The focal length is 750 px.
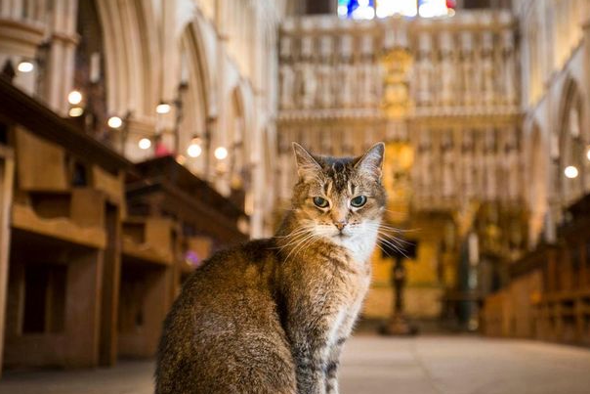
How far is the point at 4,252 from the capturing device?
3.45 meters

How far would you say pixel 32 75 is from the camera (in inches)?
386

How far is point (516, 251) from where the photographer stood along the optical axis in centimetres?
2154

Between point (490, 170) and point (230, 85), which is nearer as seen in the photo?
point (230, 85)

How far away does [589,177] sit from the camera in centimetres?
1640

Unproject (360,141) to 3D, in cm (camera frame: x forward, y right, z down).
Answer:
(2363, 208, -175)

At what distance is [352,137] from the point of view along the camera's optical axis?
23.6 meters

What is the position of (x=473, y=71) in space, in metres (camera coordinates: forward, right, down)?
(23.78, 5.67, -3.98)

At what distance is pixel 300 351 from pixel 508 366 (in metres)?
3.94

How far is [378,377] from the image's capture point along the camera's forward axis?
4.30m

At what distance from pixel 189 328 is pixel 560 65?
19125 millimetres

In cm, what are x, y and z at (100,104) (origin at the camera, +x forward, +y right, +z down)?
(1399, -358, -171)

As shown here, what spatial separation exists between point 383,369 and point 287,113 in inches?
758

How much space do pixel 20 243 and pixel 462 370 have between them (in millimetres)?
2872

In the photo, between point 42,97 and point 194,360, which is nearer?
point 194,360

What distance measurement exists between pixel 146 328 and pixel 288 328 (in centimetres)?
431

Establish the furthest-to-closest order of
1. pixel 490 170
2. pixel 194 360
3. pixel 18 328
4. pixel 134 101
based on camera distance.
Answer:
pixel 490 170, pixel 134 101, pixel 18 328, pixel 194 360

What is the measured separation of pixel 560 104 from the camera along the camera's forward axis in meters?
18.9

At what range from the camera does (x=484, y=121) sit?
23.3 metres

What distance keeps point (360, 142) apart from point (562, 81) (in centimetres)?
686

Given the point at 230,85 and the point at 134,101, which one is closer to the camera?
the point at 134,101

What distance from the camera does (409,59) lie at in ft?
57.6

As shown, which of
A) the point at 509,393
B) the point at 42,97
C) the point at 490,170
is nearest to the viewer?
the point at 509,393
